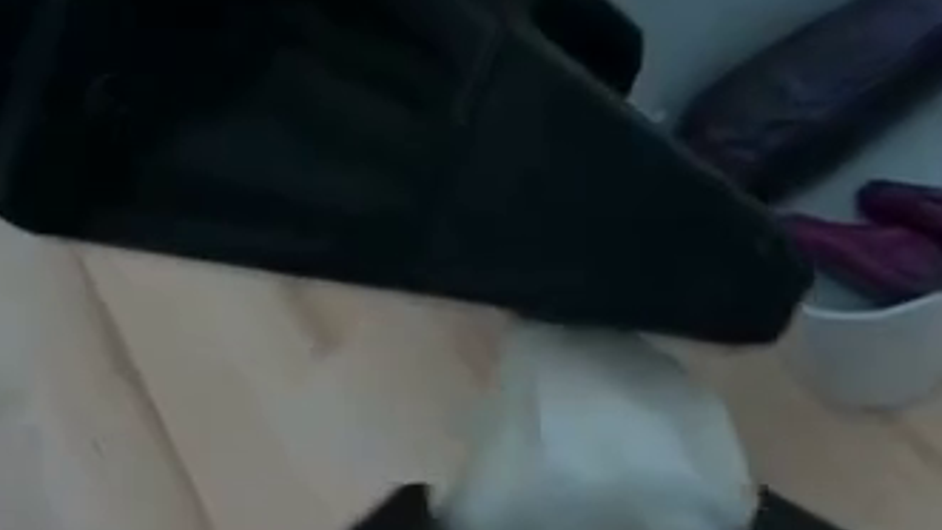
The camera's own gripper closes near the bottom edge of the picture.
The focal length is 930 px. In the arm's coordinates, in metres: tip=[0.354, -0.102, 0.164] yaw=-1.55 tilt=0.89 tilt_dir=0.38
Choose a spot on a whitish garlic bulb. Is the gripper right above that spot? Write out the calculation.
Whitish garlic bulb: at (601, 500)
Going straight down, the gripper lands at: (594, 524)
Error right in the image ≈ 0.006 m
Error up in the image ≈ -0.003 m
Image right, in the arm's axes = (cos(yaw), sin(yaw)) = (cos(-1.55), sin(-1.55)) = (0.021, -1.000)
Image up, in the arm's axes = (-sin(yaw), cos(yaw)) = (1.000, 0.021)
Move = error right × image right + error up × image up = 0.006 × (0.021, -1.000) + (-0.003) × (1.000, 0.021) = (-0.003, -0.006) m
Goal = tip + move = (0.354, -0.102) + (-0.003, -0.006) = (0.351, -0.108) m
Distance to move = √((-0.003)² + (-0.006)²) = 0.007 m
Lined up (within 0.02 m)? 0.007 < 0.02, so yes
